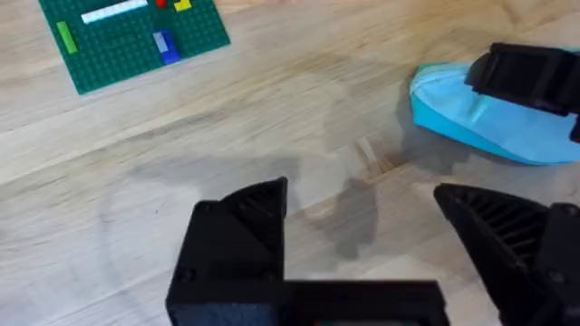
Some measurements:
### Estimate depth: the spot at pixel (35, 205). (Unit: mm)
310 millimetres

### Tell me how far into the scene the spot at pixel (20, 69) sits, measured from the camera. (Unit: mm)
320 millimetres

### How far into the scene is the spot at pixel (189, 185), counting from the camera? (Unit: mm)
336 millimetres

### Find the distance between the spot at pixel (323, 265) and the camera. (Unit: mm)
351 millimetres

### Distance of the spot at pixel (539, 143) from the lens? (Unit: mm)
344 millimetres

### The spot at pixel (165, 134) is how far from the camera? (Unit: mm)
337 millimetres

